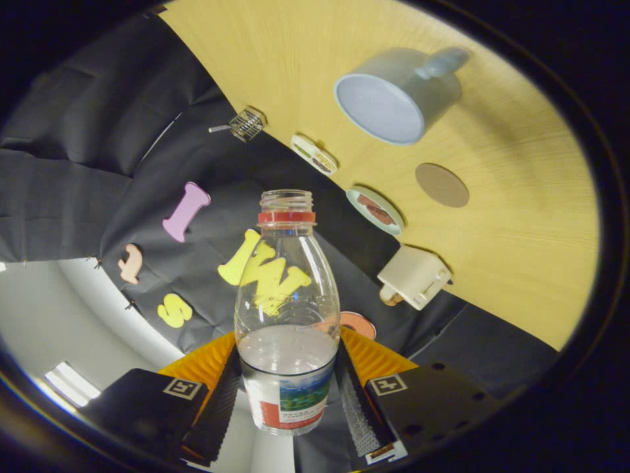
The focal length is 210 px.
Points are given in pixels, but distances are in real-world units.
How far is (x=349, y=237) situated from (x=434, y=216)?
43.2cm

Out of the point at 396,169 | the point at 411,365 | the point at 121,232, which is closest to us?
the point at 411,365

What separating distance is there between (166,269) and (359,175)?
0.985 meters

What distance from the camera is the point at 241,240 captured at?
0.828 meters

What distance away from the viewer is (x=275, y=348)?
9.1cm

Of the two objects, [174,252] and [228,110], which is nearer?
[228,110]

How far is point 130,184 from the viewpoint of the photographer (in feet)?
2.570

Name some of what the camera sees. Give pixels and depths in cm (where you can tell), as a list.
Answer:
- cup (394,98)
- table (515,263)
- uncapped bottle (287,309): 9.6 cm
- coaster (441,185): 26.6 cm

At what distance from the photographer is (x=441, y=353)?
73.6 centimetres

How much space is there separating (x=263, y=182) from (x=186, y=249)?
501mm

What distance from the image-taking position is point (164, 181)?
31.22 inches

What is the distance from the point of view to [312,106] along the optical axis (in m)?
0.315

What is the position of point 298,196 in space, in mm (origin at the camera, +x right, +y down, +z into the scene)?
(-8, -24, 107)

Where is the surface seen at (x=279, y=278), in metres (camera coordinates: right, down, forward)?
(-0.016, 0.023, 0.098)

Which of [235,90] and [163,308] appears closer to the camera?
[235,90]

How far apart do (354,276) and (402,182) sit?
1.751ft

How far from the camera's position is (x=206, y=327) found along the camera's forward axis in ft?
3.006

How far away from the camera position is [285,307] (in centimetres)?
9.6
